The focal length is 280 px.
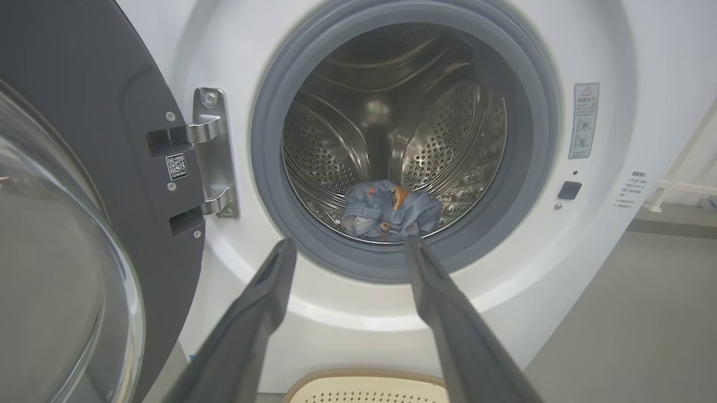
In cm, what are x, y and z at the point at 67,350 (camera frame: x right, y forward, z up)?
(-19.9, 17.2, -10.6)

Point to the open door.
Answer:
(84, 168)

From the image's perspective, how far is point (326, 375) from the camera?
394 mm

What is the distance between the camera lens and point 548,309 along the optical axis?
14.93 inches

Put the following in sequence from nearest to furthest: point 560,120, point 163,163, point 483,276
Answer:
point 163,163, point 560,120, point 483,276

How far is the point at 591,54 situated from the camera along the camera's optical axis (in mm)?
240

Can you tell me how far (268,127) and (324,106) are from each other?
31.6 cm

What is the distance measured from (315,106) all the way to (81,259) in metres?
0.452

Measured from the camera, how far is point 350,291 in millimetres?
372

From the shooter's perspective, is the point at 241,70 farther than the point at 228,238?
No

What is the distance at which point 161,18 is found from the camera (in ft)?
0.648

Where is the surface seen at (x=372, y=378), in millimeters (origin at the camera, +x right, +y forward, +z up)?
(20, 403, -274)

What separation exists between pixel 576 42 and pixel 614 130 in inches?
4.11

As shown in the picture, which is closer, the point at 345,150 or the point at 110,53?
the point at 110,53

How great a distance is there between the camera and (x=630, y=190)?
0.962ft

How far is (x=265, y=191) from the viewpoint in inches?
11.49

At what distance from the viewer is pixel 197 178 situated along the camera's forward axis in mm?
238

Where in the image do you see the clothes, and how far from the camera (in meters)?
[392,210], 0.425 meters

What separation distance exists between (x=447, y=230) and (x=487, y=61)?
0.737ft
